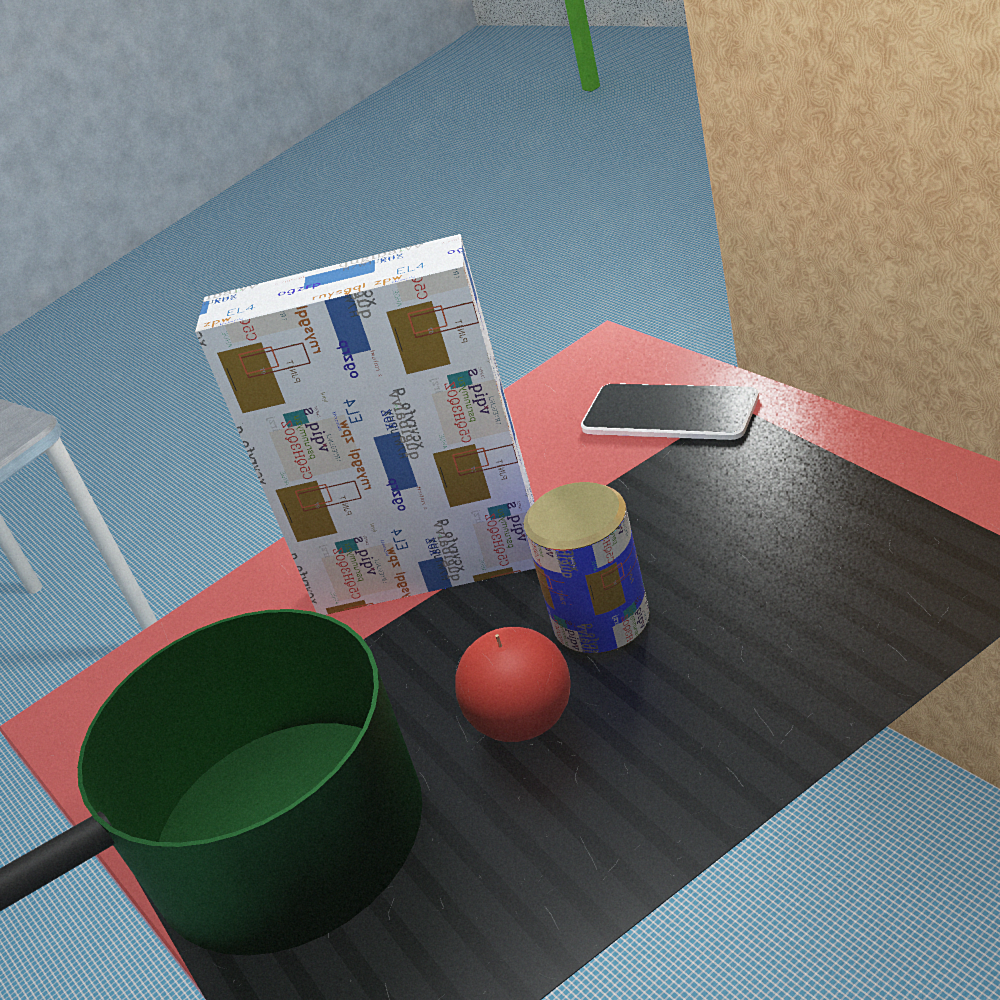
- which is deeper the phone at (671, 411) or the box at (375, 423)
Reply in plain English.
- The phone, it's more distant.
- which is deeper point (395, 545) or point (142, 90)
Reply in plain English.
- Point (142, 90), it's more distant.
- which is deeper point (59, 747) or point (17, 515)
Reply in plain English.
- Point (17, 515), it's more distant.
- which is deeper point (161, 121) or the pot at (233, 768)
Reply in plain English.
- Point (161, 121), it's more distant.
